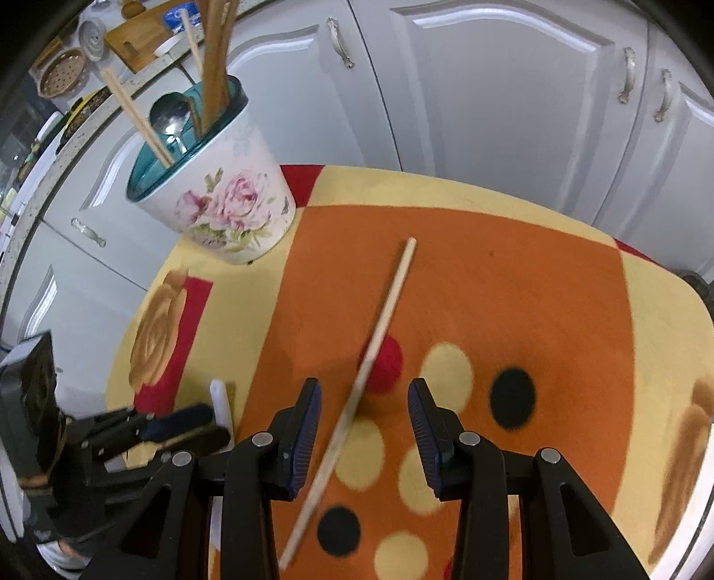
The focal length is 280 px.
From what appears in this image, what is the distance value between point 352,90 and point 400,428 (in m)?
0.53

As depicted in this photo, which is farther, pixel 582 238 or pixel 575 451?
pixel 582 238

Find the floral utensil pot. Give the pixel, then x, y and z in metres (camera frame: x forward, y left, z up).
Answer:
(210, 196), at (0.158, 0.096, 0.064)

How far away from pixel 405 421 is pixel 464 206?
15.5 cm

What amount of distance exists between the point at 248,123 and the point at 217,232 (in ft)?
0.27

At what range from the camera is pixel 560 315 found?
0.13 metres

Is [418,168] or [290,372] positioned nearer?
[290,372]

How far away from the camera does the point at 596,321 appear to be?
12.3 centimetres

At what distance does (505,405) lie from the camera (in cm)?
12.3

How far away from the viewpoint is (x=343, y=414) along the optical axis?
144 mm

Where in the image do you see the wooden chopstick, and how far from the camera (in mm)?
[380, 326], 161 mm

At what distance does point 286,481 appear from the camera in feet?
0.20

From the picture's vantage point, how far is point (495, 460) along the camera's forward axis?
0.204ft

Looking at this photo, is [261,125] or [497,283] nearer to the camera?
[497,283]

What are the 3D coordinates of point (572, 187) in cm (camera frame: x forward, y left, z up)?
(38.3, -40.8, 21.0)

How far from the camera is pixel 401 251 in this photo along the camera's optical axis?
0.615ft

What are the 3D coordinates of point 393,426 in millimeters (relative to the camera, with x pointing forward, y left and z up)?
(137, -20, -74)

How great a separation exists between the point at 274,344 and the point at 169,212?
122 mm

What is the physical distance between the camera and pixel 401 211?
0.20m

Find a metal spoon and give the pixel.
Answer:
[172, 118]
